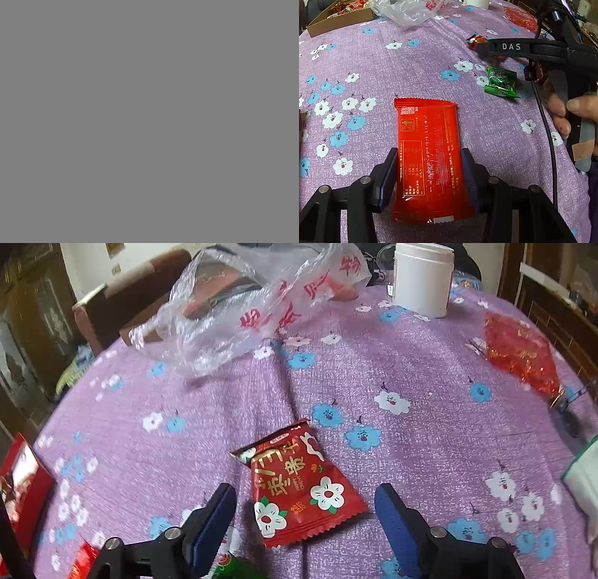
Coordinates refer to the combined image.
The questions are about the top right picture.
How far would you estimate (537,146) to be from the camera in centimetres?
14.6

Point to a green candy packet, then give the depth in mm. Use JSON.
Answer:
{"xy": [501, 81], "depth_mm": 172}

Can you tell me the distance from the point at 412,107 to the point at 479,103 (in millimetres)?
76

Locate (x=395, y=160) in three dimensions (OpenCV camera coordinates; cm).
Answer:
(-3.7, 2.8, 9.8)

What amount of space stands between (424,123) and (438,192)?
0.189 feet

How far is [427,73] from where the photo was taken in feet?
0.588

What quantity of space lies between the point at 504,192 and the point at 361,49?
26.2 cm

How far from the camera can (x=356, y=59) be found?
0.180 m

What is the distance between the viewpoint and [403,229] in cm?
9.1

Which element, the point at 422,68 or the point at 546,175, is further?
the point at 422,68

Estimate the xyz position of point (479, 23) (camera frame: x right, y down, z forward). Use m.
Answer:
(0.079, -0.220, 0.283)

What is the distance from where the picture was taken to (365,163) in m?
0.113

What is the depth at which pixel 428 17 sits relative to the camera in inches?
9.38

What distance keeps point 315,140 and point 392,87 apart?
0.108 meters

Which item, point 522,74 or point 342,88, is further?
point 522,74

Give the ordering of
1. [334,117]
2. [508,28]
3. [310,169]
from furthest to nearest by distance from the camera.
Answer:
[508,28] > [334,117] > [310,169]

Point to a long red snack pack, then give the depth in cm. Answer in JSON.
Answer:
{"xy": [427, 128], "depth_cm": 12.3}

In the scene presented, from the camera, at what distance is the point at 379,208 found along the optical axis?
60 mm

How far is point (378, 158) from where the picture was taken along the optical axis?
0.385 feet
